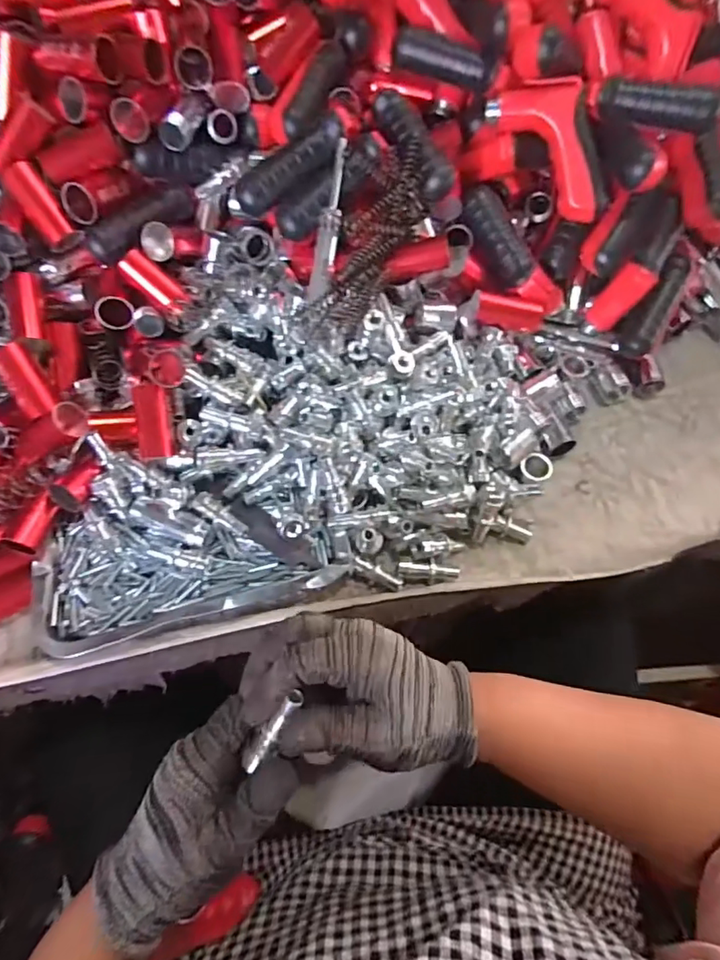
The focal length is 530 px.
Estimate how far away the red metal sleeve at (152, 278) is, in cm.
44.9
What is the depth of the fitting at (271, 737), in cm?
29.9
